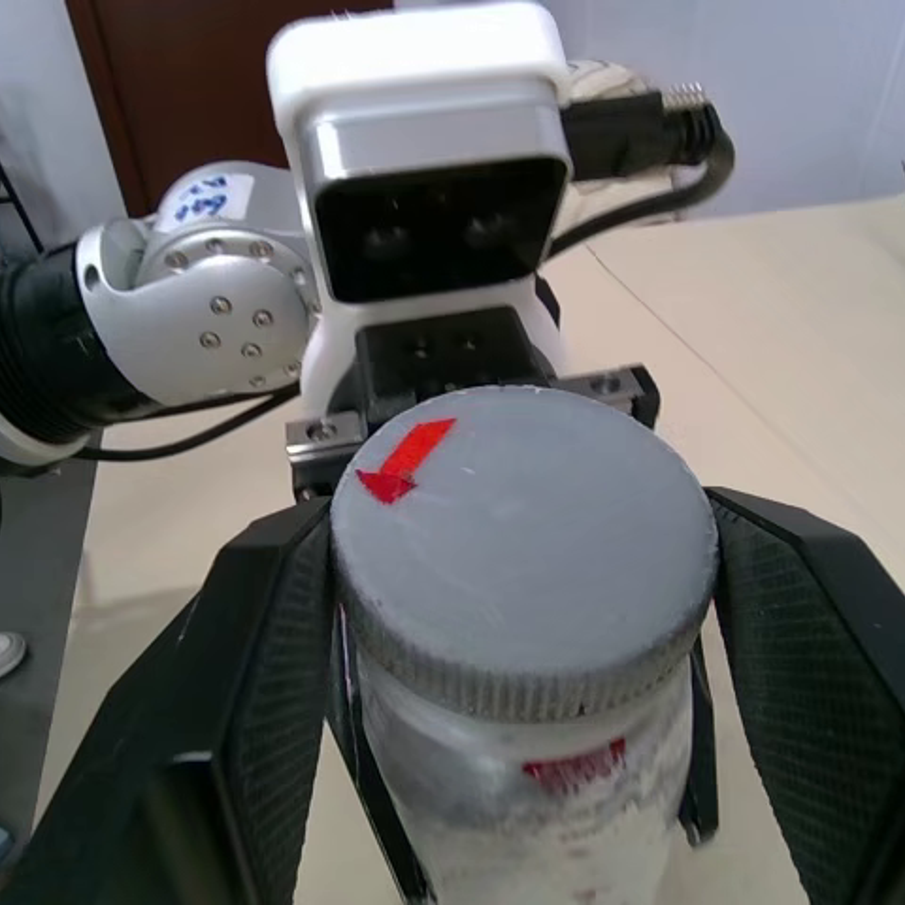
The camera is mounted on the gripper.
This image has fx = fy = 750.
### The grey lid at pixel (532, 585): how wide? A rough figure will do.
2in

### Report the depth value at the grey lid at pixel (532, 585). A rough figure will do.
3in

